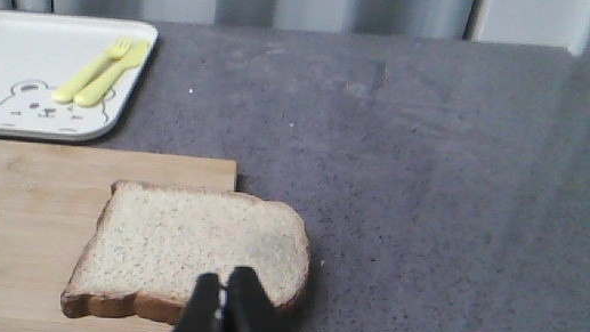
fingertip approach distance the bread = 21.6 centimetres
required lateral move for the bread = left
